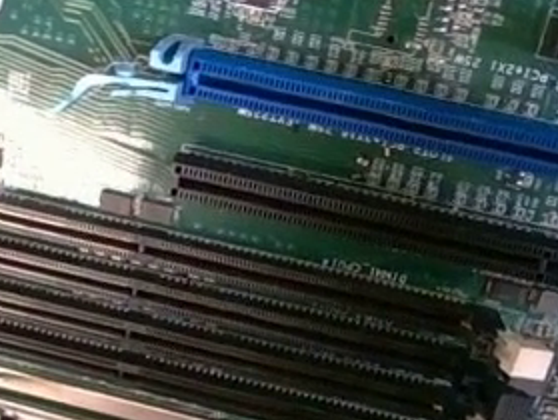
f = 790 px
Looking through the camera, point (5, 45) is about 162 mm away.
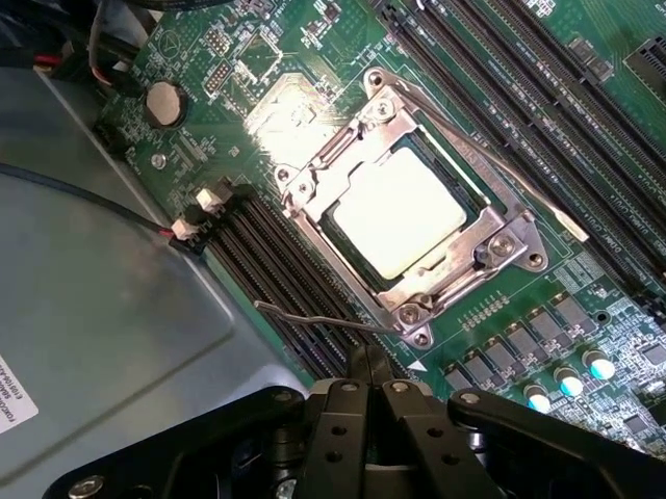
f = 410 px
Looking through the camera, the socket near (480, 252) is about 159 mm away.
